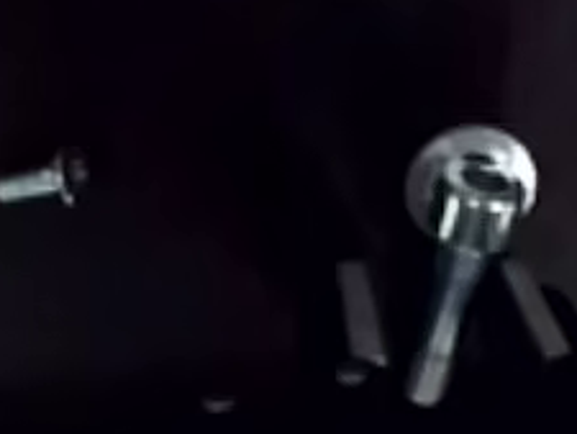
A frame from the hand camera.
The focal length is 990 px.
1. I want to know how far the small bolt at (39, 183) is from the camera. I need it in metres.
0.164
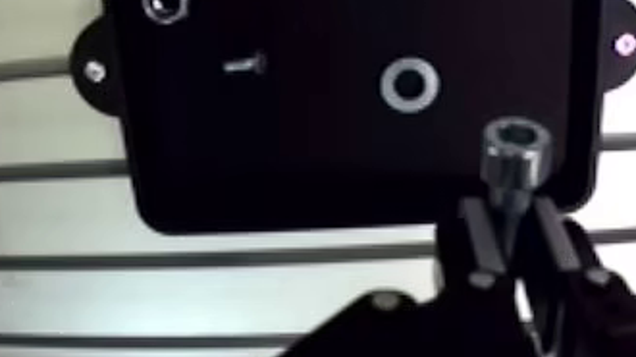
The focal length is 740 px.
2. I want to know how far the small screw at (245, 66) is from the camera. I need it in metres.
0.295
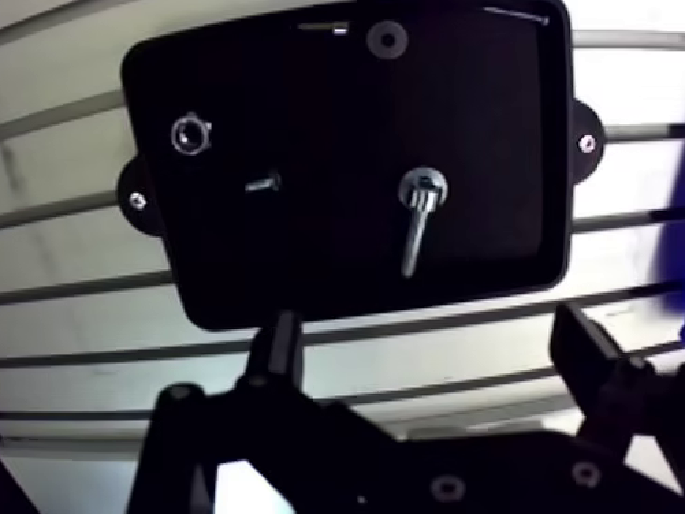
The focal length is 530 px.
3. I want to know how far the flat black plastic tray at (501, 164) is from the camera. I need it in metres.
0.243
